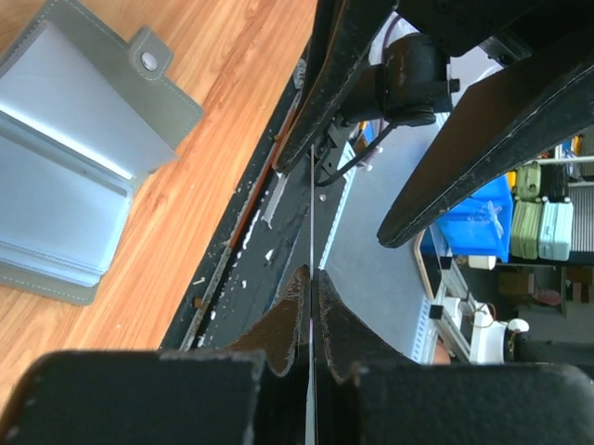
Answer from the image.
Prompt: Which is the closer of the two, the spot at (226, 161) or the spot at (507, 43)?
Response: the spot at (507, 43)

Prompt: How far into the scene is the spot at (564, 120), counting from the camera?
Response: 0.107 m

Prompt: Estimate the camera's range to the spot at (16, 276).
Response: 0.226 m

Prompt: Work out whether the spot at (507, 76) or the spot at (434, 326) is the more distant one.
Response: the spot at (434, 326)

Prompt: How far is the spot at (497, 21) from me, looking through this camera?
Response: 0.127 m

Prompt: how far apart the spot at (434, 326) and the spot at (564, 120)
Response: 0.753 m

